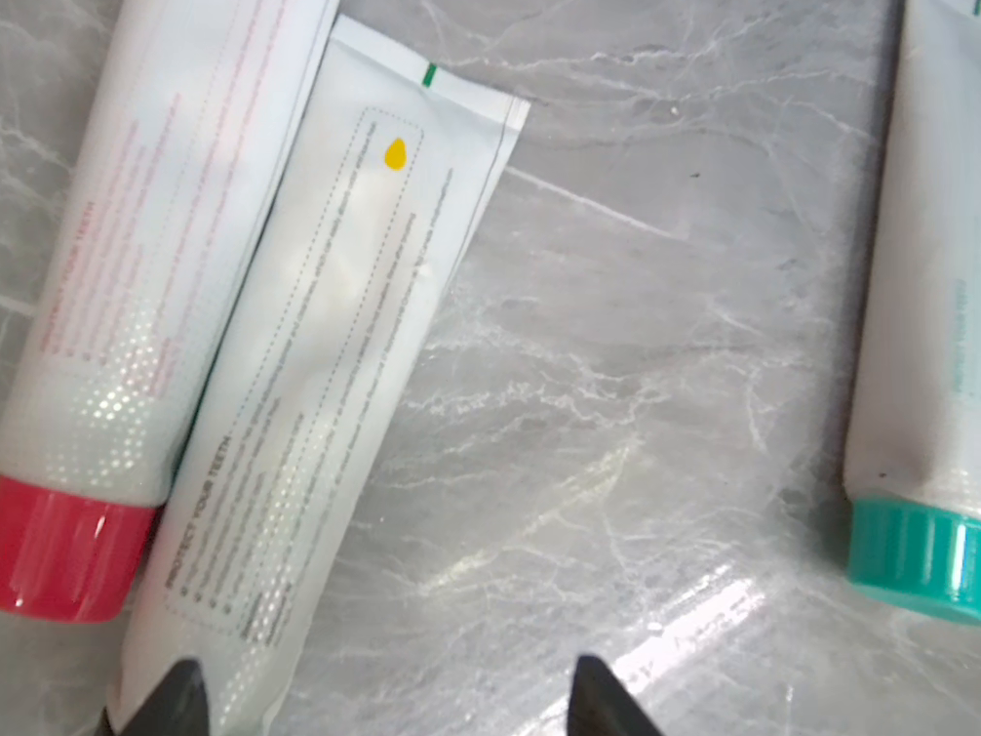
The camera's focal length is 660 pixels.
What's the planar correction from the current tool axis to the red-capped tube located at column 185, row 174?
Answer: 4.3 cm left; 5.3 cm up.
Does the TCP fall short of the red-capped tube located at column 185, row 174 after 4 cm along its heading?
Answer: Yep.
